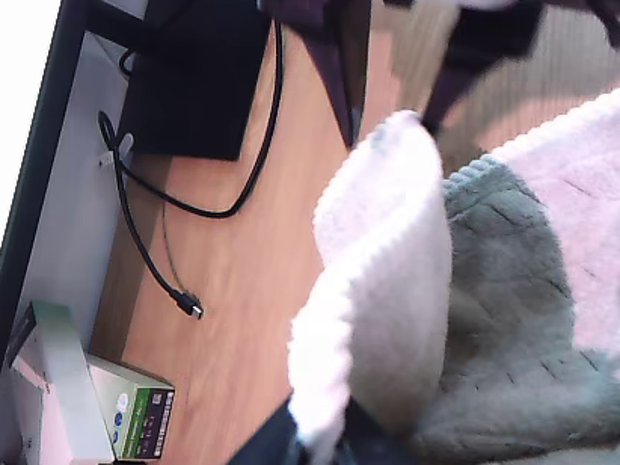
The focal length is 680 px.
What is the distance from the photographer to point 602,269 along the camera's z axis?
0.245 metres

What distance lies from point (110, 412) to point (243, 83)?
0.784 feet

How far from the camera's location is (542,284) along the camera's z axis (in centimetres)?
26.1

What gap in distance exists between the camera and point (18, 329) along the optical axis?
512 mm

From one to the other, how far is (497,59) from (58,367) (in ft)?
1.200

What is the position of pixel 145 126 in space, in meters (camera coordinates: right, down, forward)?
(-0.132, -0.085, 0.550)

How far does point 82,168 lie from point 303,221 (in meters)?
0.241

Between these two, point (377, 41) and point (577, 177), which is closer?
point (577, 177)

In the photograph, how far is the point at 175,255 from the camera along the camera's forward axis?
1.627ft

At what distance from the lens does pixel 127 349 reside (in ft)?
1.695

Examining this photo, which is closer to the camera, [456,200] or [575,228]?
[575,228]

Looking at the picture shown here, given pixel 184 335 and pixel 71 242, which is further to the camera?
pixel 71 242

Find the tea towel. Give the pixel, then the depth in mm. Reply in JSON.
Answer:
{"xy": [525, 280], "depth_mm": 265}

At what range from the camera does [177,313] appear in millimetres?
478

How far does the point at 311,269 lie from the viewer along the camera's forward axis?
38.8 centimetres

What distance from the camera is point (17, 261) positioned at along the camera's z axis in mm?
414

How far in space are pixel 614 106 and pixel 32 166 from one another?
32.2 centimetres

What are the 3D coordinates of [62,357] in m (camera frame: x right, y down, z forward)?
(-0.177, 0.089, 0.482)
